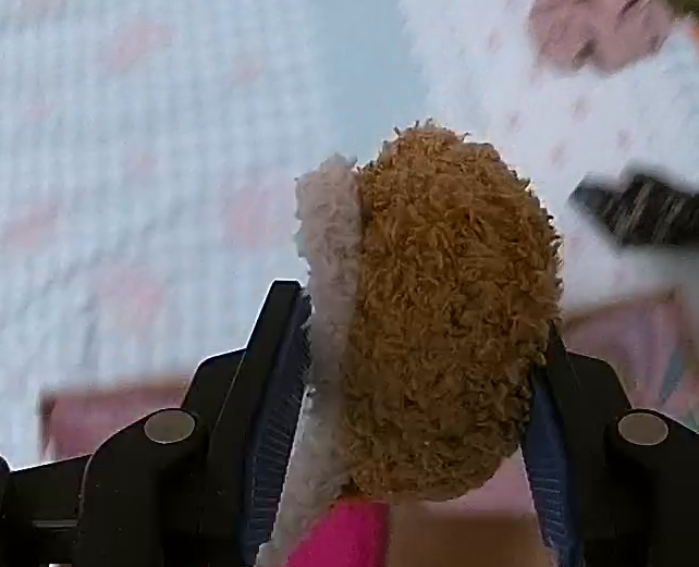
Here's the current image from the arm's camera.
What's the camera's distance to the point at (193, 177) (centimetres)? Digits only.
46.1
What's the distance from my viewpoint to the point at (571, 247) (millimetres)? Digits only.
432
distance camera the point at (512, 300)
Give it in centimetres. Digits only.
11.1
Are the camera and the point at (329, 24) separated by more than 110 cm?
Nope
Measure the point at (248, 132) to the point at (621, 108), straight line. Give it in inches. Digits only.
10.7
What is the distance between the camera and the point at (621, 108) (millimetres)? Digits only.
449
